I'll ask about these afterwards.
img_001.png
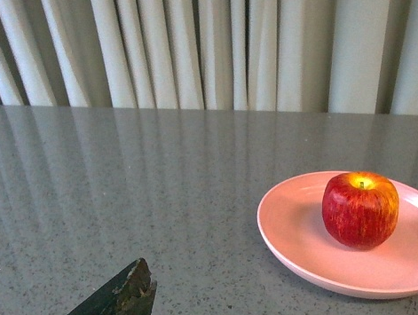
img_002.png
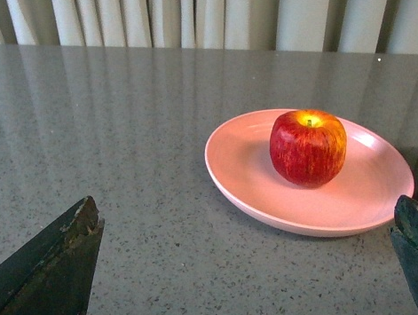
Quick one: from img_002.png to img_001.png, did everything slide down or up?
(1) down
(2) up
1
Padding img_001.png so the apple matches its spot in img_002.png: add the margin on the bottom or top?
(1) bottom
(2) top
1
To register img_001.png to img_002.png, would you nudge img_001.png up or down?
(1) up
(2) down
1
